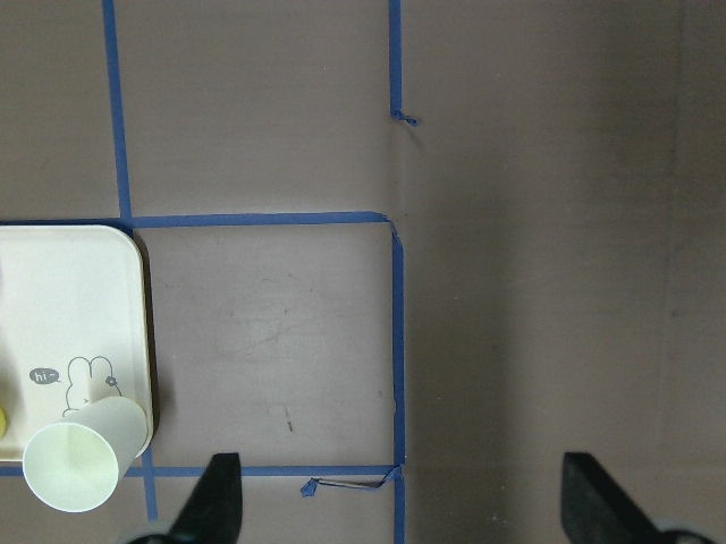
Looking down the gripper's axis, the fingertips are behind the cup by 29cm.
